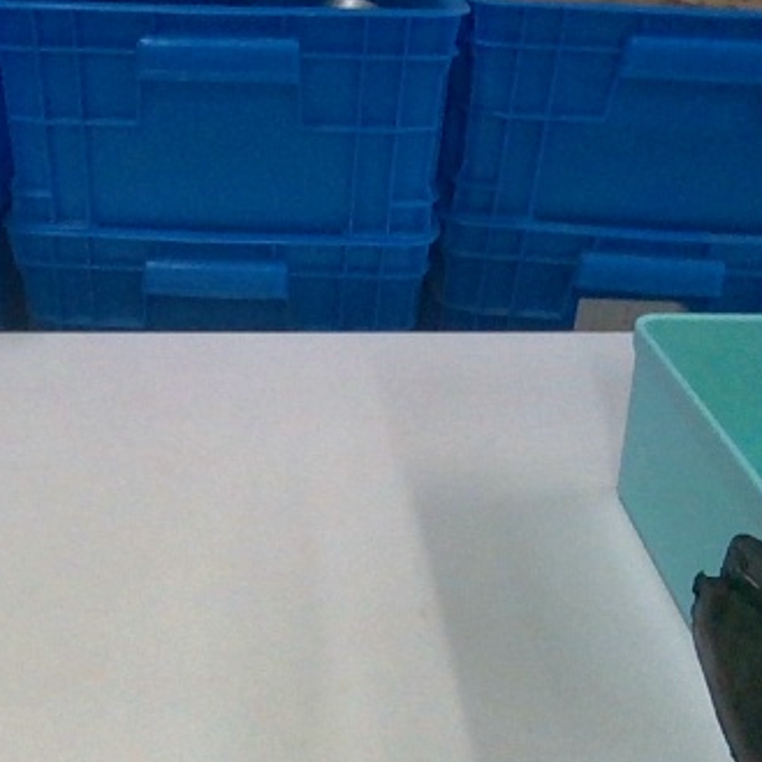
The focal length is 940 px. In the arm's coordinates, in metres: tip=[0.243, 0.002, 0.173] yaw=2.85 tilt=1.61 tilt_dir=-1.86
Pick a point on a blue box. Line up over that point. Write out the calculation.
Blue box: pixel (675, 441)
Spot straight below the gripper: below the image
Offset right in the image ≈ 0.182 m
Offset up in the image ≈ 0.269 m
Image right, in the arm's axes = (cos(yaw), sin(yaw)) = (cos(2.85), sin(2.85)) = (-0.958, 0.287)
Image up, in the arm's axes = (-sin(yaw), cos(yaw)) = (-0.287, -0.958)
Move = offset right × image right + offset up × image up = 0.182 × (-0.958, 0.287) + 0.269 × (-0.287, -0.958) = (-0.252, -0.205) m
Goal = tip + move = (0.243, 0.002) + (-0.252, -0.205) = (-0.009, -0.203) m
Length of the move = √((-0.252)² + (-0.205)²) = 0.325 m
Lined up to begin with (within 0.02 m)? 0.325 ≥ 0.02, so no
